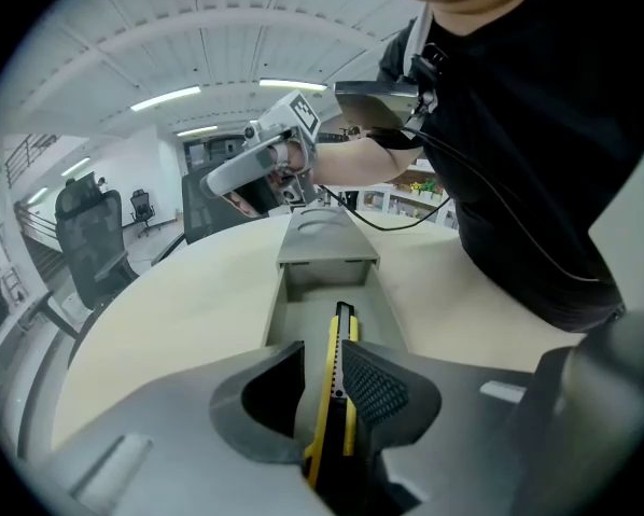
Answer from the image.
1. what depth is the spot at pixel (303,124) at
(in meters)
About 0.181 meters.
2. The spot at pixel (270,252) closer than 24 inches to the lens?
Yep.
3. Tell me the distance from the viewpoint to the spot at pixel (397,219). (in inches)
About 21.3 inches.
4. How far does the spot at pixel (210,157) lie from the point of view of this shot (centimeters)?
About 79.7 centimeters.
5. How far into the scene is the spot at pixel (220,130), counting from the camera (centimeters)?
About 385.2 centimeters.
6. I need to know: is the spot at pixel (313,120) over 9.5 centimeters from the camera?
Yep.
